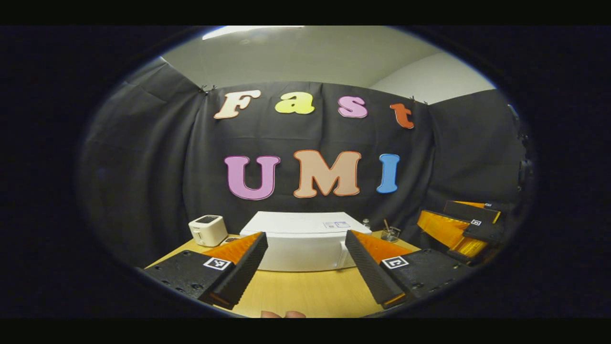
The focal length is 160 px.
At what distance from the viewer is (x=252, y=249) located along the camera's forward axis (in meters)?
0.09

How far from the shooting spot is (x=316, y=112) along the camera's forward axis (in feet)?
2.35

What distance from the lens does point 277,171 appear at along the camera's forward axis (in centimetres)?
68.6

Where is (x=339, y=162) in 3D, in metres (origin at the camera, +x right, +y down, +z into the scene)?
(0.156, -0.064, 0.697)

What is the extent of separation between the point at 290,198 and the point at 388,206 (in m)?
0.49

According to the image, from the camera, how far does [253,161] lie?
0.69m

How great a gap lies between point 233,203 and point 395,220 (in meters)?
0.83

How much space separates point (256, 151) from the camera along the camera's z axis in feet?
2.25

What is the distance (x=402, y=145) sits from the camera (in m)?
0.71

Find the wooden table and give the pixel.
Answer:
[305, 293]

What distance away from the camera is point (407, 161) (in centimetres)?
70.3

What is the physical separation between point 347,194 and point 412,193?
38.4 cm

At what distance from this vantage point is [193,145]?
0.67m

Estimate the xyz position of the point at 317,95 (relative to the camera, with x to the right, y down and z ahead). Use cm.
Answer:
(5.9, -47.9, 72.0)

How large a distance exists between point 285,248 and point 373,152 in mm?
634
